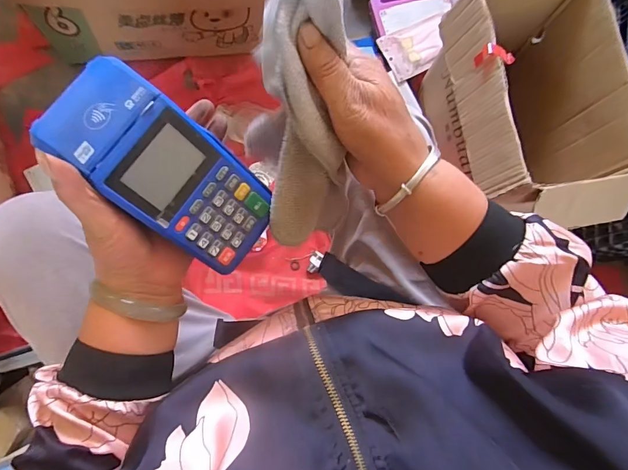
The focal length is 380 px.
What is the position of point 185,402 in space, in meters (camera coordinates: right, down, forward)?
(-0.082, 0.107, 0.234)

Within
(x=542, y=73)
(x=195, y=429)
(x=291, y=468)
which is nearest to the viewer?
(x=291, y=468)

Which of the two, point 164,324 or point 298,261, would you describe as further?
point 298,261

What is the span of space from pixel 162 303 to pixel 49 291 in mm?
125

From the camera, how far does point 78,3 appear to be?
0.717 m

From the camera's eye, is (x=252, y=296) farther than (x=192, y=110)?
Yes

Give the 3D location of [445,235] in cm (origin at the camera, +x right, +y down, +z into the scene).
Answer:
(9.5, 0.1, 27.9)

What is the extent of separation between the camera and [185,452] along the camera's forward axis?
209mm

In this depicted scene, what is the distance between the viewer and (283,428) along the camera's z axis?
0.218 metres

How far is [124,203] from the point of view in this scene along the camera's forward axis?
25.1cm

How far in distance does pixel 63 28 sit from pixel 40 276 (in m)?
0.667

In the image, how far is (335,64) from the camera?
246 mm

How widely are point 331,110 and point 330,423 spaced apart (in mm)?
196

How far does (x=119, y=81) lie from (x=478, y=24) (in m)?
0.616

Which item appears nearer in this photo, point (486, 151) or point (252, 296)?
point (486, 151)

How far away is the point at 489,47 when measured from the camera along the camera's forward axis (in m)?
0.641

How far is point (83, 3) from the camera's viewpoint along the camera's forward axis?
0.717 meters

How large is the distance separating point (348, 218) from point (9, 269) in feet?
1.100

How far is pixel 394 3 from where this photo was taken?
941 mm

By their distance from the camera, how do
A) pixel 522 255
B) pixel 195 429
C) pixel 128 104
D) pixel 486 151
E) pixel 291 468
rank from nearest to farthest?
1. pixel 291 468
2. pixel 195 429
3. pixel 128 104
4. pixel 522 255
5. pixel 486 151

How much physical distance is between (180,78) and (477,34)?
0.624 meters

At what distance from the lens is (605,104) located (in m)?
0.691

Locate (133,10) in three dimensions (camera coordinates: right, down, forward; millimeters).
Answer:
(-346, -424, 743)
